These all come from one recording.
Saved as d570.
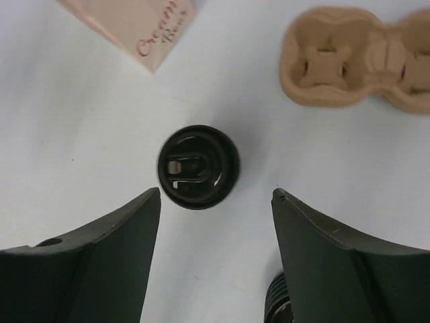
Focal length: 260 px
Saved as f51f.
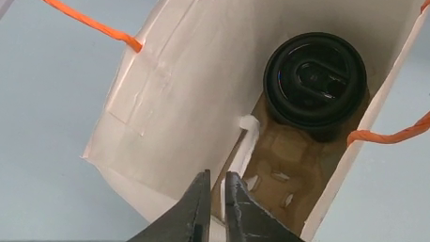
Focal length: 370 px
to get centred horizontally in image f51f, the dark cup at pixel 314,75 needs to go left.
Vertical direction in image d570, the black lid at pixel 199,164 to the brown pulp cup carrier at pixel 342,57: up.
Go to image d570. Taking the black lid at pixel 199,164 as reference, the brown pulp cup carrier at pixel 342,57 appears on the right side in the photo.
